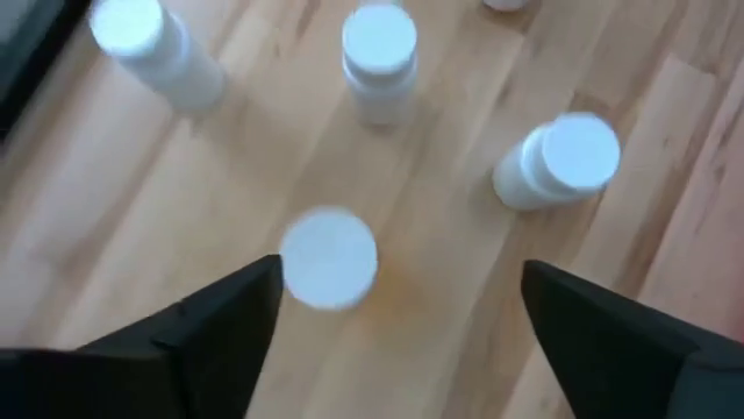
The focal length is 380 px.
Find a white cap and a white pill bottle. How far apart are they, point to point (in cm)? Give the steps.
White cap: at (329, 248), depth ≈ 17.0 cm
White pill bottle: at (378, 34), depth ≈ 17.7 cm
Difference in the image plane ≈ 10.2 cm
Depth difference = 17.7 − 17.0 = 0.7 cm
Straight-line distance = √(difference in the image plane² + depth difference²) = √(10.2² + 0.7²) = 10.2 cm
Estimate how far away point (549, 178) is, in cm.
17.2
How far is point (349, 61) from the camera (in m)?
0.179
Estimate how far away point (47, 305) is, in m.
0.235
